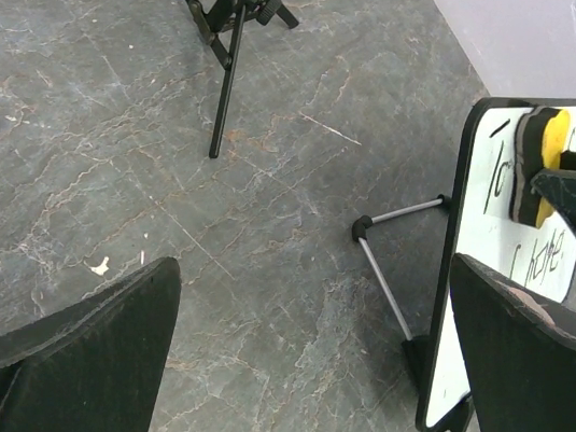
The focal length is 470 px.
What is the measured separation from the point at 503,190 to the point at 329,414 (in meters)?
0.173

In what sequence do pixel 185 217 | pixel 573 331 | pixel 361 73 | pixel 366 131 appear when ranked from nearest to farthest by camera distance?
1. pixel 573 331
2. pixel 185 217
3. pixel 366 131
4. pixel 361 73

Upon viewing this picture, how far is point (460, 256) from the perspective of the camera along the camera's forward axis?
0.451 ft

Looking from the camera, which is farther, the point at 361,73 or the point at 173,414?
the point at 361,73

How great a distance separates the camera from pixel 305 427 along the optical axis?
27.8 cm

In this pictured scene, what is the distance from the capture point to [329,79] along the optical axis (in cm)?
43.4

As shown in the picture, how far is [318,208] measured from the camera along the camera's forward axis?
14.04 inches

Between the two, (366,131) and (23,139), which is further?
(366,131)

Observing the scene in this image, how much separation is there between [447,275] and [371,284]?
10.7 centimetres

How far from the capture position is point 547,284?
37.6 cm

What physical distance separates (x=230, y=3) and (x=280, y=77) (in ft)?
0.284

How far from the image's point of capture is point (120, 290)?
114mm

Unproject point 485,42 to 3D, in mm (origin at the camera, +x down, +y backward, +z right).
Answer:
(-261, -675, 297)

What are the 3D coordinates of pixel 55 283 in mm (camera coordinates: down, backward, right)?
(33, -233, -112)

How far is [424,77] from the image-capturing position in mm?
552

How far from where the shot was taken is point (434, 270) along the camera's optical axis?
1.348ft

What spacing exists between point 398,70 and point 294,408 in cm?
38.9

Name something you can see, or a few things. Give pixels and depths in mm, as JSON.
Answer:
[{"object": "thin metal leg", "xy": [387, 289], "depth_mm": 364}]
